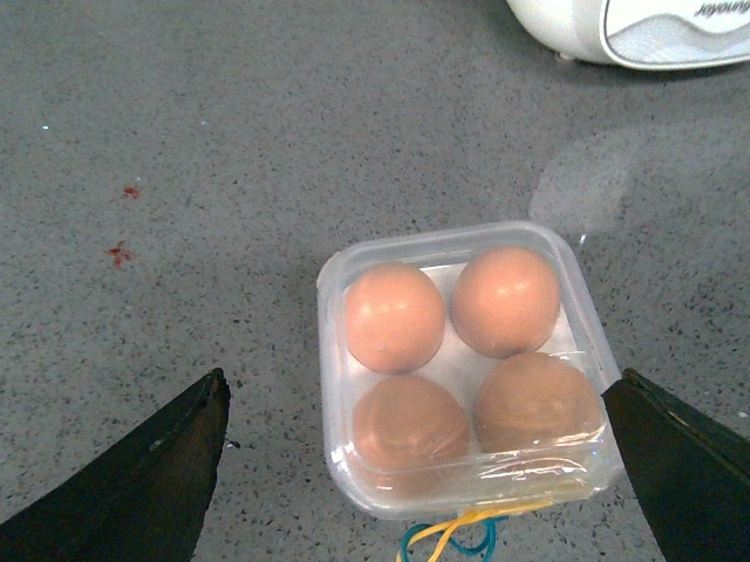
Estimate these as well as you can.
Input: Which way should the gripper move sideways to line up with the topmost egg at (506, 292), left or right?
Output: Right.
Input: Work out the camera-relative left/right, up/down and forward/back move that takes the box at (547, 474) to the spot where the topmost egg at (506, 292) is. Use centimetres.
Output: Left by 0.6 centimeters, up by 5.6 centimeters, forward by 2.5 centimeters.
